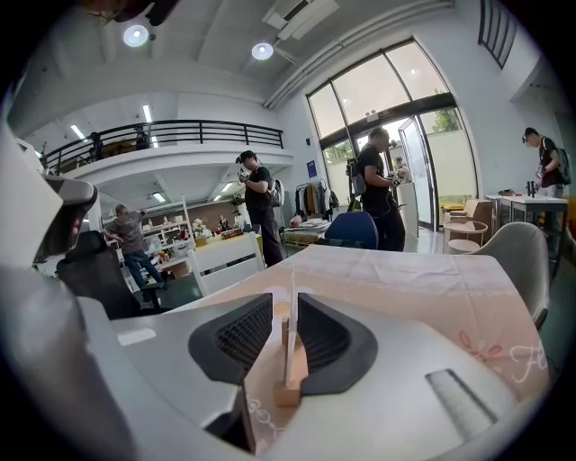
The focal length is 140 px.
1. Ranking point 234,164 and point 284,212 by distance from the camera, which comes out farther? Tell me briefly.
Point 284,212, I'd say.
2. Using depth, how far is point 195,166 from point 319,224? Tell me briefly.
Roughly 309 cm in a straight line.
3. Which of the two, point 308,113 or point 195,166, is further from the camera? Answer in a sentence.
My answer is point 308,113.
